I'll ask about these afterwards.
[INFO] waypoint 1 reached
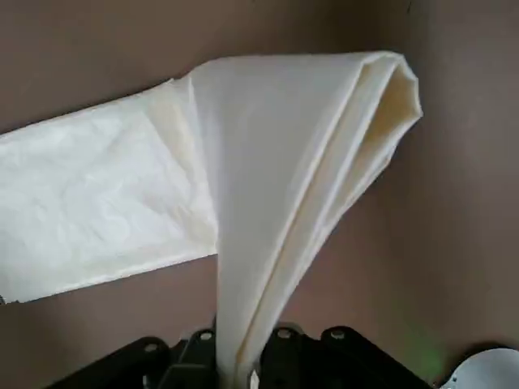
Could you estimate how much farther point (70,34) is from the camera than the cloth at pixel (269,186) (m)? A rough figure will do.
around 0.21 m
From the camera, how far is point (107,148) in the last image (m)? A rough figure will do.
around 0.41 m
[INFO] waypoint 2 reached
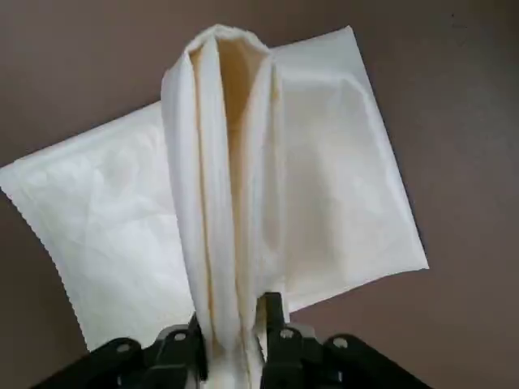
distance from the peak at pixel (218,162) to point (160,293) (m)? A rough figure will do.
around 0.25 m
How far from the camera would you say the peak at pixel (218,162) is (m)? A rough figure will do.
around 0.11 m
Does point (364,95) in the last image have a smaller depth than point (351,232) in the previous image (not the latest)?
yes
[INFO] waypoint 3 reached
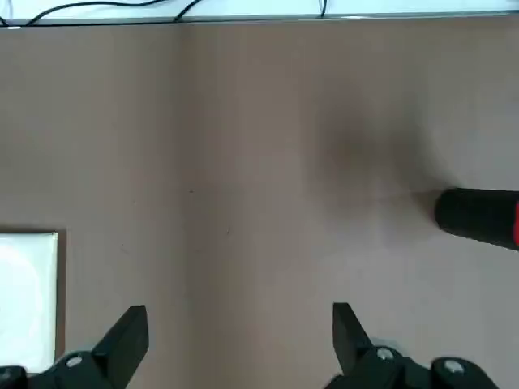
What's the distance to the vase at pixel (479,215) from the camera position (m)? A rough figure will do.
around 0.51 m
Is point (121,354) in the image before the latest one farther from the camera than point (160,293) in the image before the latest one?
no
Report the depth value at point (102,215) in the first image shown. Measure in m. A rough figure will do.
around 0.44 m
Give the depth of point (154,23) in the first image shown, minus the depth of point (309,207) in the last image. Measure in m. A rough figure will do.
-0.23 m
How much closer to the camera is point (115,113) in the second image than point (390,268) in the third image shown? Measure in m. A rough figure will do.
0.32 m
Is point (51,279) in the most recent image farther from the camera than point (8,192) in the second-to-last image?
yes
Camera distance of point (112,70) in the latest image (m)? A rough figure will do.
around 0.55 m
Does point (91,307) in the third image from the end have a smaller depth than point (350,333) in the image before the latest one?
no
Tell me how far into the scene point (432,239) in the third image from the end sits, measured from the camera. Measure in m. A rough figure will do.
around 0.47 m
